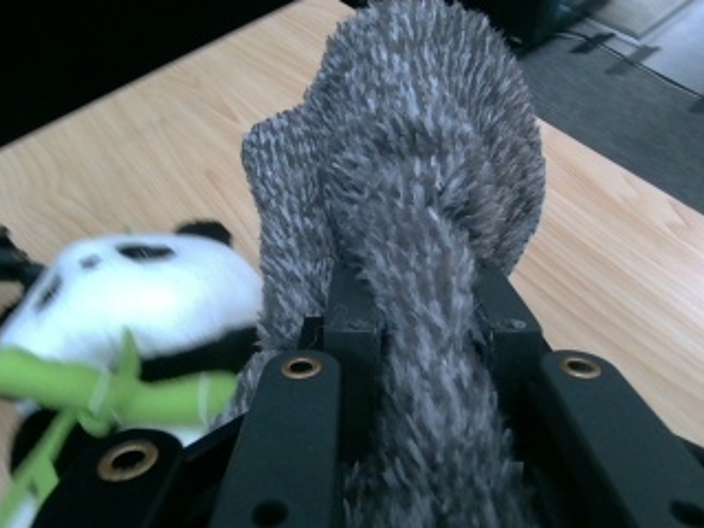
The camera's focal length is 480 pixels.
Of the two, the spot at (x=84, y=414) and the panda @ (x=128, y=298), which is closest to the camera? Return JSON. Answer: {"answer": "spot at (x=84, y=414)"}
